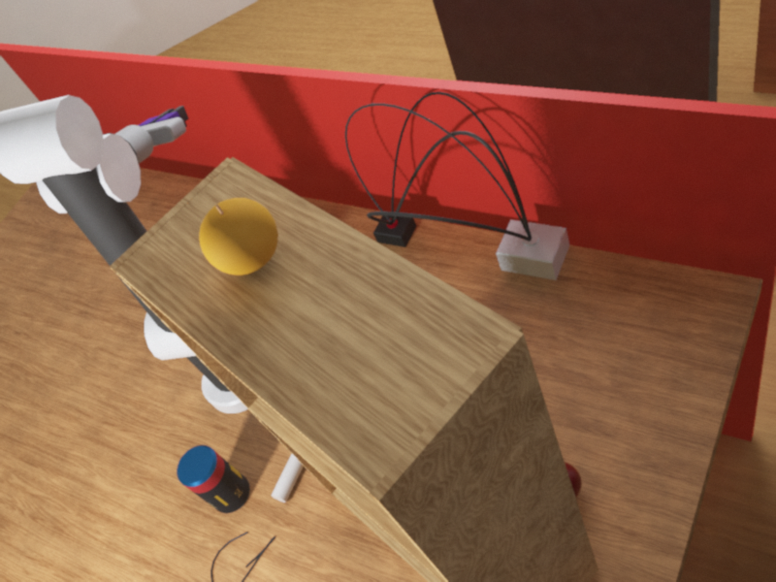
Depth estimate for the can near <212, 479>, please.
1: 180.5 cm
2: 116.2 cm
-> 2: 116.2 cm
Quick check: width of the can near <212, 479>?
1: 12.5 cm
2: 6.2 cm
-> 2: 6.2 cm
